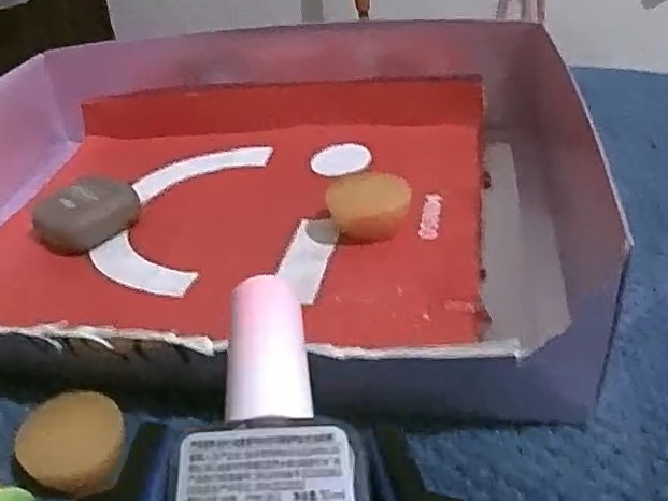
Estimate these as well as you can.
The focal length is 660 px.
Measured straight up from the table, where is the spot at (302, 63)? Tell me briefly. It's 1.7 in up.
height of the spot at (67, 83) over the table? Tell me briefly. It's 1.7 in up.
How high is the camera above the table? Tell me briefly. The camera is at 6.4 in.
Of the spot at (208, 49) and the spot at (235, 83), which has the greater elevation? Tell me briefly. It's the spot at (208, 49).
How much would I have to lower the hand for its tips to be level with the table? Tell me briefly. I'd estimate 2.3 in.
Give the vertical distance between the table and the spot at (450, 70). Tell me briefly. Its height is 1.5 in.
